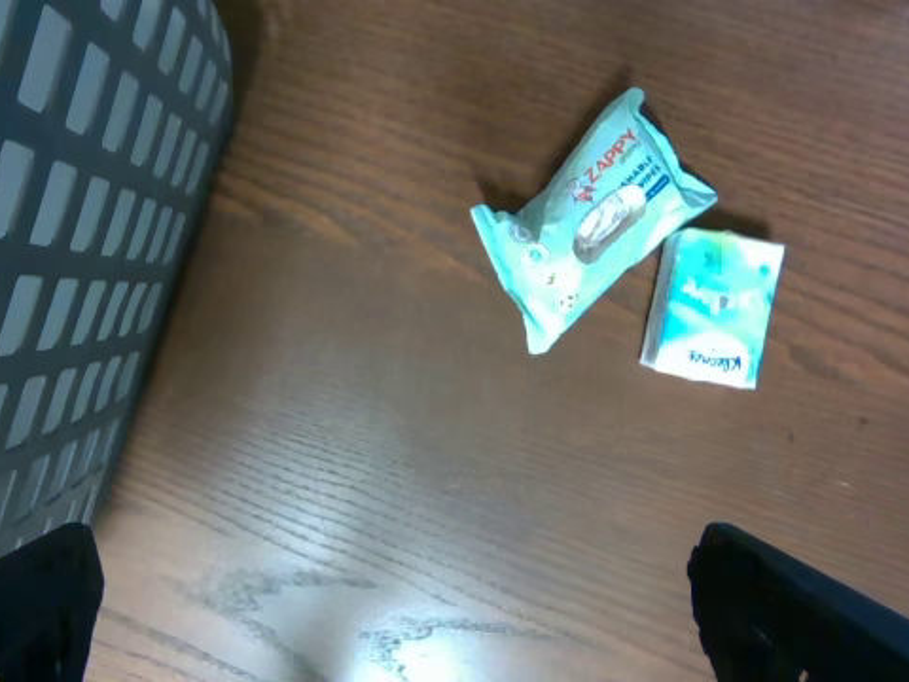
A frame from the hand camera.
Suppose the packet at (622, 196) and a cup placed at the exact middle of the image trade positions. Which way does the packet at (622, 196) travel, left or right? left
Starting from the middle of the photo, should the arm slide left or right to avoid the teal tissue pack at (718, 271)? left
